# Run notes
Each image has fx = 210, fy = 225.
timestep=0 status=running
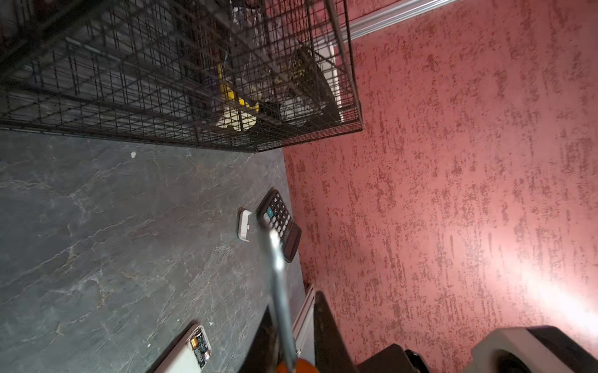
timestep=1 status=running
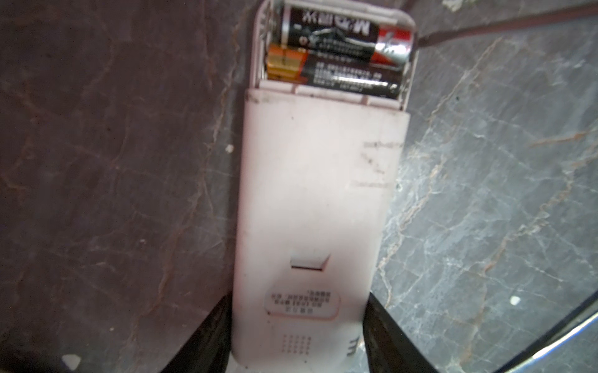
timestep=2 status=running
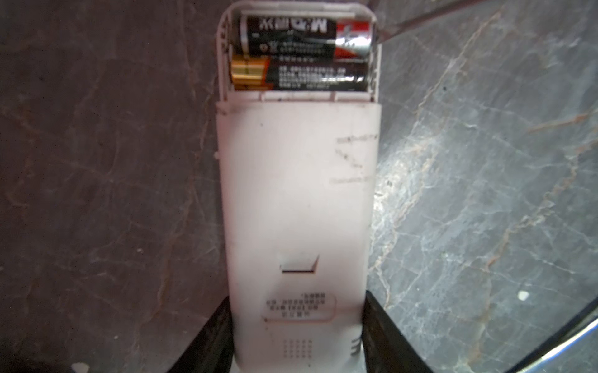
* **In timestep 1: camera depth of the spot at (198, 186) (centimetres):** 9
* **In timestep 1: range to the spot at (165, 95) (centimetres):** 8
